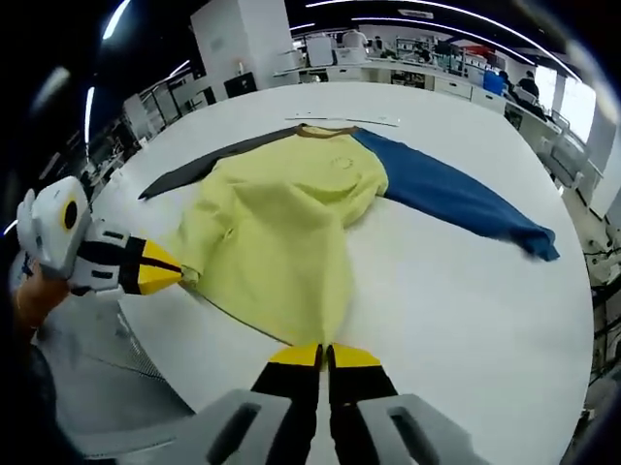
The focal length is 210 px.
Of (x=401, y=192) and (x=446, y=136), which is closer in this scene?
(x=401, y=192)

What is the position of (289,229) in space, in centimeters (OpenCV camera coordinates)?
(-3.1, -2.0, 20.1)

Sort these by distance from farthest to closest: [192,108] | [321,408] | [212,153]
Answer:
[192,108], [212,153], [321,408]

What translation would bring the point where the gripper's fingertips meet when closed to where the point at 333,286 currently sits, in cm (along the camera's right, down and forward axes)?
(-0.2, -2.8, 1.9)

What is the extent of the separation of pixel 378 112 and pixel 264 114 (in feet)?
1.19

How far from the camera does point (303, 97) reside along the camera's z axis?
61.5cm

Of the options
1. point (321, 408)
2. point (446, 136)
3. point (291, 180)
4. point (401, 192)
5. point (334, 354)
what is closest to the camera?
point (334, 354)

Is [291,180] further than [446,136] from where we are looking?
No

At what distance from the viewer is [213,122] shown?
0.65 meters

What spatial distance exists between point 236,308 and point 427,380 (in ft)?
0.59

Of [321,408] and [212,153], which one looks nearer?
[321,408]

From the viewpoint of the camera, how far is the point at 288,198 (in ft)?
0.68

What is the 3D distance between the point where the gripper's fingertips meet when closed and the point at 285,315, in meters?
0.05

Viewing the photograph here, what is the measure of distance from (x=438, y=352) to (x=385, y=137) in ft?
1.21

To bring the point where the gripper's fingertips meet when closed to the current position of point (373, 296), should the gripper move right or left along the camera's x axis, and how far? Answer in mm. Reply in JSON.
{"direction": "right", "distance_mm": 35}

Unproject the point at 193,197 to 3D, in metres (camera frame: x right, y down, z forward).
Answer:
(-0.234, -0.096, 0.316)

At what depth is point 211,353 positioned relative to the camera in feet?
0.52

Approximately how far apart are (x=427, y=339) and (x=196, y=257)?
230 mm

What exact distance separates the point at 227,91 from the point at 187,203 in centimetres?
269.4

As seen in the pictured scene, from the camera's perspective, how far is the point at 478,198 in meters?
0.22

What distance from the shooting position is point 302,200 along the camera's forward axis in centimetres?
20.1

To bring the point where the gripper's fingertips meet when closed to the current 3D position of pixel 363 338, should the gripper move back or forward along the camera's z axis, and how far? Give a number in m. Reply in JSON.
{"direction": "forward", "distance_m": 0.025}

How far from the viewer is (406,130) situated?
1.174 feet

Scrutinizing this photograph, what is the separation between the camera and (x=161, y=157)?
56.4 centimetres

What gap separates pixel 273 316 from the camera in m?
0.17

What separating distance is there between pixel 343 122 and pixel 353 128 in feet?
0.21

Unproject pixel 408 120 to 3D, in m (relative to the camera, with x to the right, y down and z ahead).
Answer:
(0.210, -0.311, 0.391)
